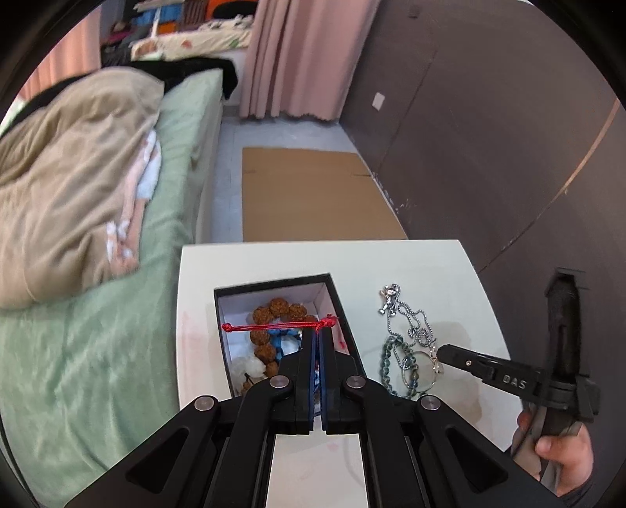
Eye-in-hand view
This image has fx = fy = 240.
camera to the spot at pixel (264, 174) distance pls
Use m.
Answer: 1.039 m
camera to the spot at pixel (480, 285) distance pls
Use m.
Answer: 0.335 m
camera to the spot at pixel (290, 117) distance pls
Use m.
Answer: 1.437 m
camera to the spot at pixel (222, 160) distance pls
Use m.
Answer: 1.043 m
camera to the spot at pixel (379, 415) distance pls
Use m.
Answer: 0.061 m
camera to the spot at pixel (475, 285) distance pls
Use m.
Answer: 0.334 m
